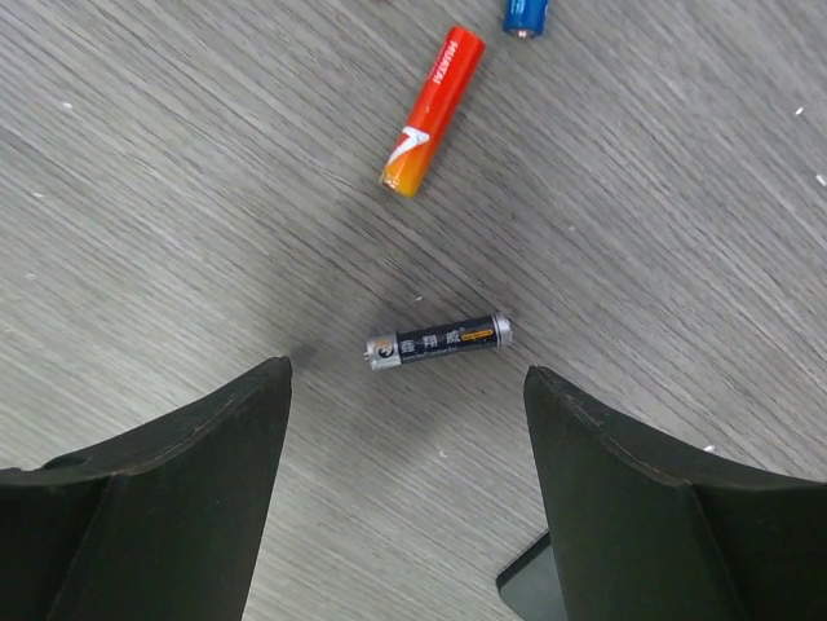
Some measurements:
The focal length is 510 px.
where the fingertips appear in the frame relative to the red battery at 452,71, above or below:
Below
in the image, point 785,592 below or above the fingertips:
Below
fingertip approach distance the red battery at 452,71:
4 centimeters
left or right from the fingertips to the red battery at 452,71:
Right
